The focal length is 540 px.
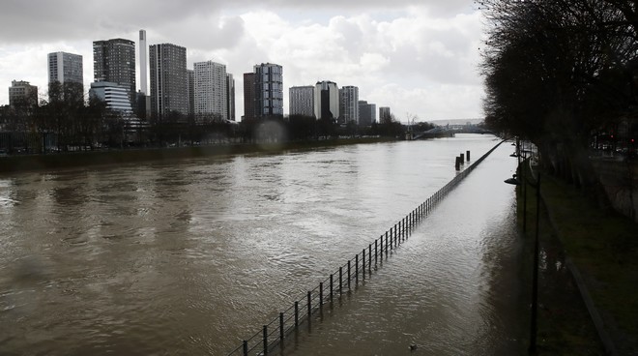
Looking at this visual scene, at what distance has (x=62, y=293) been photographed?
16688mm

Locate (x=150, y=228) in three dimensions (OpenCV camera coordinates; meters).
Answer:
(-8.50, 2.56, 27.34)

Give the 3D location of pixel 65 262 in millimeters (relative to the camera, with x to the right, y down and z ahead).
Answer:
(-9590, 3197, 20500)

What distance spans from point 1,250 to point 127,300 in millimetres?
10311

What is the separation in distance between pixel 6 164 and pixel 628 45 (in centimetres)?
6553

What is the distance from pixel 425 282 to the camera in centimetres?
1720

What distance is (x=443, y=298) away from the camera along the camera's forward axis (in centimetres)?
1559

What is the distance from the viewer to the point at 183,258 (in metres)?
21.0

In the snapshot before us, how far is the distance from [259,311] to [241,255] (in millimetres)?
6629

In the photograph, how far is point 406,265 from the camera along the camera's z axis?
63.6 ft

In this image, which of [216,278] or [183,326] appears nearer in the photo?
[183,326]

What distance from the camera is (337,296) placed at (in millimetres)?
15852

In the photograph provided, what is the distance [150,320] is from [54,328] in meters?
2.36

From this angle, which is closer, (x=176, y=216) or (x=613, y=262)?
(x=613, y=262)

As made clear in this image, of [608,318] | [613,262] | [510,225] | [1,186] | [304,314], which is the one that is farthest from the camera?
[1,186]

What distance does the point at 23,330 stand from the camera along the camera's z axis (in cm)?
1376

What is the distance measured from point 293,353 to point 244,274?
707cm

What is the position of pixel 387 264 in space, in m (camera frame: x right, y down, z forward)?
(2.45, 3.11, 19.52)

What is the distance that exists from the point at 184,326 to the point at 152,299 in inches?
103

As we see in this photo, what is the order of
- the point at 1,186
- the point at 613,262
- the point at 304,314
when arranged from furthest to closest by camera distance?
the point at 1,186, the point at 613,262, the point at 304,314

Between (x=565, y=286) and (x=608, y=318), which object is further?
(x=565, y=286)

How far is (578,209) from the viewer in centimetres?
2738

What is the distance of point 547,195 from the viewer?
33656 mm
